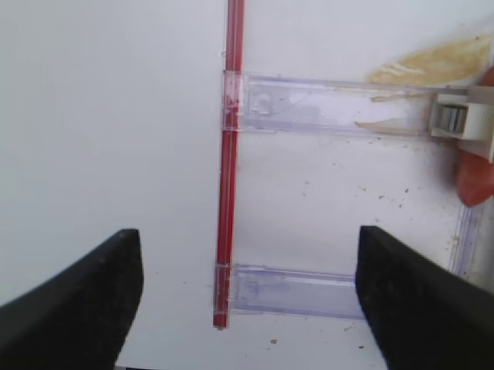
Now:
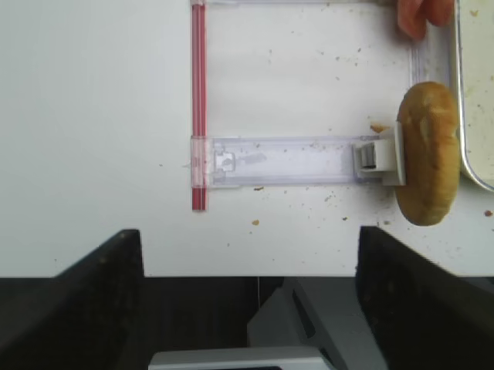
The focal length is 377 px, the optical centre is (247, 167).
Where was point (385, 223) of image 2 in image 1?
hidden
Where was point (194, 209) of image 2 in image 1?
[214, 324]
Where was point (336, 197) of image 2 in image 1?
[357, 329]
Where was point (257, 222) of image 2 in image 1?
[275, 341]
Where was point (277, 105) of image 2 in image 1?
[307, 239]
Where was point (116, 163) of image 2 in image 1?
hidden
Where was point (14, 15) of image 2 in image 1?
[26, 122]
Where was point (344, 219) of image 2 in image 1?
[362, 347]
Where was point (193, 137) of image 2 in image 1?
[217, 264]
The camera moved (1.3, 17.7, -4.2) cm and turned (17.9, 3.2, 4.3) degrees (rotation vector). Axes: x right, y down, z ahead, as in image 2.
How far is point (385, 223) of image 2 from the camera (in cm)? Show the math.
Match in image 1: hidden, so can't triangulate
Depth: about 28.2 cm
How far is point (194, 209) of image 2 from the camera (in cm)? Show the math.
Match in image 1: (214, 324)
Lens distortion: small
Without the rotation = (214, 324) rotated by (-17.9, -3.2, -4.3) degrees = (203, 494)
Disparity in y = 494 - 209 = 285 px
Pixels from centre = 494 - 167 = 327 px
Depth = (focal length * move down - pixels from centre * move ahead) / disparity = (377 * 17.7 - 327 * (-4.2)) / 285 = (6672.9 - (-1373.4)) / 285 = 8046.3 / 285 = 28.2 cm
